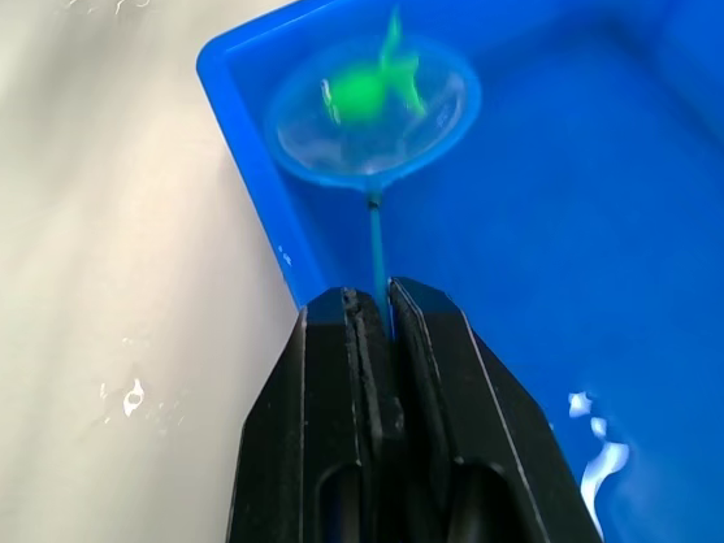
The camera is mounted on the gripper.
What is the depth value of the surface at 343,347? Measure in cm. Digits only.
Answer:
6.9
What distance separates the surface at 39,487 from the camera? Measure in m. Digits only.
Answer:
0.203
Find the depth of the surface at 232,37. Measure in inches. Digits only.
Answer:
7.1
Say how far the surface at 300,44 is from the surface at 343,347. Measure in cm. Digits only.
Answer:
15.5
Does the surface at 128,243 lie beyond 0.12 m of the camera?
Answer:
yes
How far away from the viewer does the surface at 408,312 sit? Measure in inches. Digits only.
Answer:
3.0
